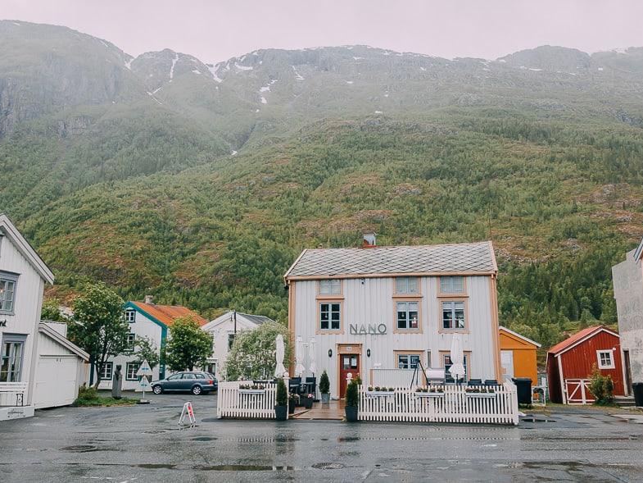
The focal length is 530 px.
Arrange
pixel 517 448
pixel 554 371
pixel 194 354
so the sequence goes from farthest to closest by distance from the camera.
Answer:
pixel 194 354 > pixel 554 371 > pixel 517 448

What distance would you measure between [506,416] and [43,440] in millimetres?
12923

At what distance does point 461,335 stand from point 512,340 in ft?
39.2

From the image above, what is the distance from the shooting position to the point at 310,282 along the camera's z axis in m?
27.4

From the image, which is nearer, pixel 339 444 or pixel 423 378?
pixel 339 444

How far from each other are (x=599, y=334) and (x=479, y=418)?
19040mm

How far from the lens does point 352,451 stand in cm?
1115

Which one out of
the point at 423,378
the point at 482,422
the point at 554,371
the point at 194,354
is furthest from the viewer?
the point at 194,354

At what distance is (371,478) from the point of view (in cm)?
848

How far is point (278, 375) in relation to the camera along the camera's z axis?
18690 millimetres

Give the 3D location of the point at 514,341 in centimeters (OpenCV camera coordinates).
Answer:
(1292, 668, 3491)

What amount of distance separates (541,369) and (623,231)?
44.3 meters

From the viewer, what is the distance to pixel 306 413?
1927 centimetres

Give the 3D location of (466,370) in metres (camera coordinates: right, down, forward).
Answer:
(6.80, 6.03, 24.60)

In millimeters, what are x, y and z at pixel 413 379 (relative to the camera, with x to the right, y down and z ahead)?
(3777, 5658, 21653)

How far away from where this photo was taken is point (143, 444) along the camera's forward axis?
12809mm

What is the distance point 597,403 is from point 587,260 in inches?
1918

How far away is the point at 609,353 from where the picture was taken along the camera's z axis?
30.8m

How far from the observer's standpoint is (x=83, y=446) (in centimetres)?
1262

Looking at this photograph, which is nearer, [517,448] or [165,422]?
[517,448]

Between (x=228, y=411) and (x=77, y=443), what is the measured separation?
606 centimetres

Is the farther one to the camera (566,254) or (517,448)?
(566,254)

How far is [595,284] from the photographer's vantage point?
6111 centimetres
